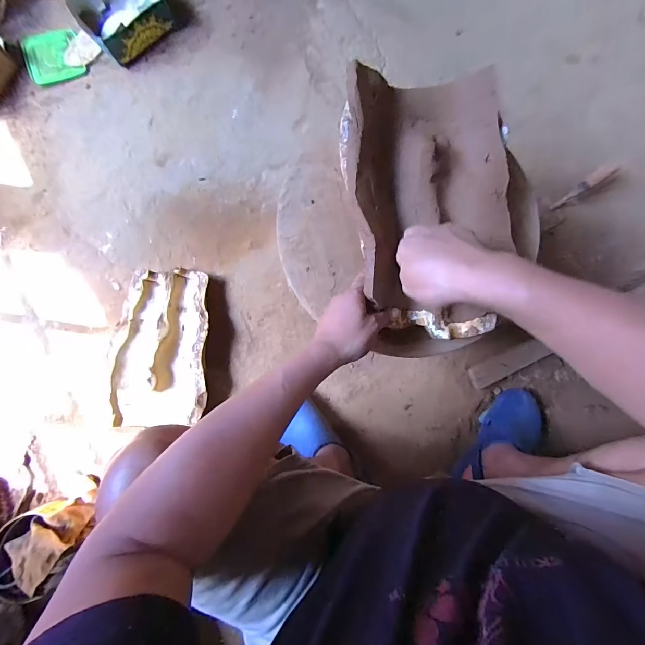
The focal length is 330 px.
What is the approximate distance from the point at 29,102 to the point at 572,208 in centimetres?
135.9

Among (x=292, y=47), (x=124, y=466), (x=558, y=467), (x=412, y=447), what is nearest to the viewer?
(x=124, y=466)

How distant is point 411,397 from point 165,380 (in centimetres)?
55.6

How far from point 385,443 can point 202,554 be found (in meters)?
0.535

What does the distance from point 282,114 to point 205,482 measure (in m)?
0.836

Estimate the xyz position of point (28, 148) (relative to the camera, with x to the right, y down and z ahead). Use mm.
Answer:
(-712, -421, 795)

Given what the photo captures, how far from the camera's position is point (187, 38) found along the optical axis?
820 mm

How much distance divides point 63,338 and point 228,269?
0.420m

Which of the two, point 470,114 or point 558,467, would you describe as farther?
point 558,467

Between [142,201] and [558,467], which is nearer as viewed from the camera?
[558,467]

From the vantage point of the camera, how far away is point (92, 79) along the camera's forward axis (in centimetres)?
80.4

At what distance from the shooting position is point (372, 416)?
75.4 cm

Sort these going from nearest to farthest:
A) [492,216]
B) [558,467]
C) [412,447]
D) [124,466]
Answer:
[124,466] → [492,216] → [558,467] → [412,447]

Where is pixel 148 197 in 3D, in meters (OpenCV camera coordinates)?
(-0.417, -0.301, 0.788)

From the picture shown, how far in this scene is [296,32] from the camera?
82.0 centimetres

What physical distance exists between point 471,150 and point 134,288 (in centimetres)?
69.3

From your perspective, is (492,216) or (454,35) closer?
(492,216)

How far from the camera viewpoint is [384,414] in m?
0.753

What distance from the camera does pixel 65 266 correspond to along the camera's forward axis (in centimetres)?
75.9

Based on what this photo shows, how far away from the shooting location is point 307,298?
495 mm

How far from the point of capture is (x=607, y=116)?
2.852ft

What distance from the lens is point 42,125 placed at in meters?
0.798

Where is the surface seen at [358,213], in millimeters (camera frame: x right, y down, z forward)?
(46, -139, 417)
